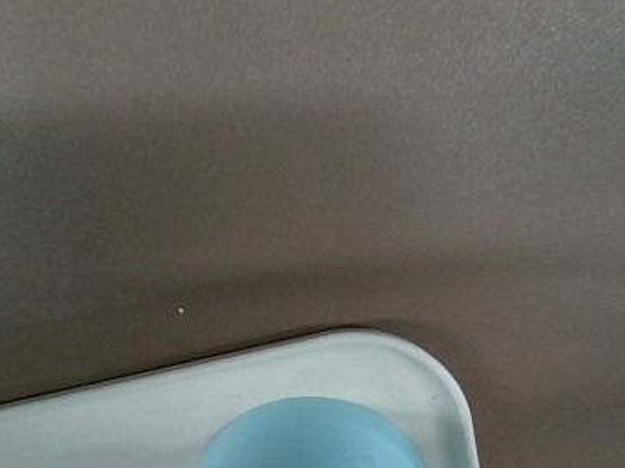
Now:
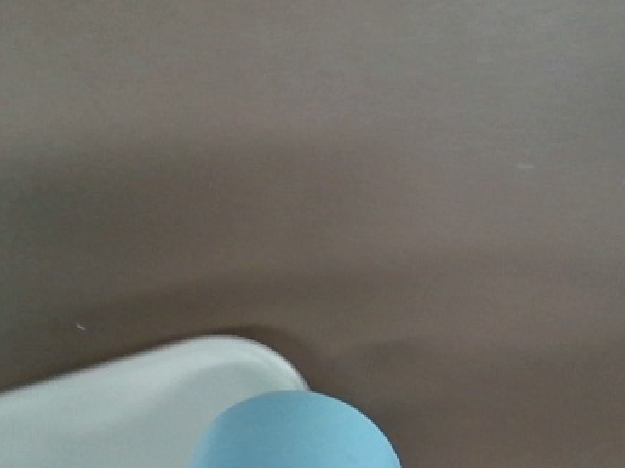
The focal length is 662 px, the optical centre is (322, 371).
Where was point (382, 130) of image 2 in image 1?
[597, 78]
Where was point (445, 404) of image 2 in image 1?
[617, 427]
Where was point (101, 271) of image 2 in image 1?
[214, 242]
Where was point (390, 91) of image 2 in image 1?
[616, 26]
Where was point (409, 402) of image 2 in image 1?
[575, 423]
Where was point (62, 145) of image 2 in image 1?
[181, 74]
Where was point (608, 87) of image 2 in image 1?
out of view
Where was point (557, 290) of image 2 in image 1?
out of view
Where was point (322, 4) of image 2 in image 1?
out of view
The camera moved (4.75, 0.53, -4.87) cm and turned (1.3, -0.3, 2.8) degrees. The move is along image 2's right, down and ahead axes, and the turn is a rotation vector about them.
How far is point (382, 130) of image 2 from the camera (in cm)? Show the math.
In image 1: (597, 78)
Lens distortion: small
Without the rotation = (597, 78) rotated by (-1.3, 0.3, -2.8) degrees = (584, 82)
Shift in x = 584 - 382 = 202 px
Pixels from centre = 584 - 322 = 262 px
Depth = (focal length * move right - pixels from centre * move ahead) / shift = (662 * 4.75 - 262 * (-4.87)) / 202 = (3144.5 - (-1275.94)) / 202 = 4420.44 / 202 = 21.9 cm
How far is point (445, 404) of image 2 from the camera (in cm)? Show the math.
In image 1: (617, 427)
Lens distortion: small
Without the rotation = (617, 427) rotated by (-1.3, 0.3, -2.8) degrees = (625, 428)
Shift in x = 625 - 445 = 180 px
Pixels from centre = 625 - 322 = 303 px
Depth = (focal length * move right - pixels from centre * move ahead) / shift = (662 * 4.75 - 303 * (-4.87)) / 180 = (3144.5 - (-1475.61)) / 180 = 4620.11 / 180 = 25.7 cm
